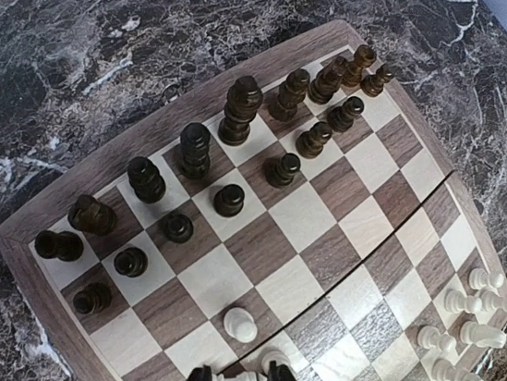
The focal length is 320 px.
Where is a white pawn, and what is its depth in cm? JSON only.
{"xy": [239, 325], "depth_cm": 15.5}
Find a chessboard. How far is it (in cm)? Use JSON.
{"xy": [343, 260], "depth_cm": 17.7}
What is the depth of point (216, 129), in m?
0.179
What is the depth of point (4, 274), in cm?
17.5
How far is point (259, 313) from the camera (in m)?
0.168
